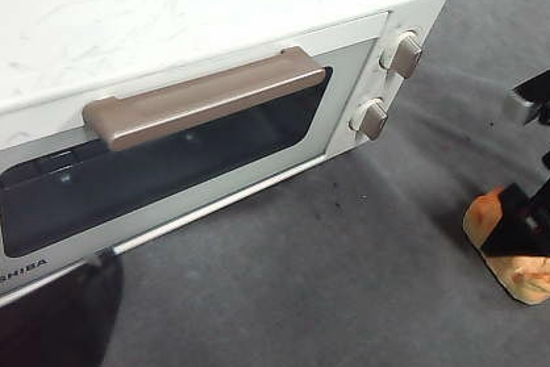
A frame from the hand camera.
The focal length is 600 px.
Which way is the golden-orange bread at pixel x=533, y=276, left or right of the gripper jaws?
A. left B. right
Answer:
B
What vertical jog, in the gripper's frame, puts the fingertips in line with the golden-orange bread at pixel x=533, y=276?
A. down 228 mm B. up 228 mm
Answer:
A
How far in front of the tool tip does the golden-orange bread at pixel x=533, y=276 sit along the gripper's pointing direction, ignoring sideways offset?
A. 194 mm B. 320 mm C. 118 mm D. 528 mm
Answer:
B
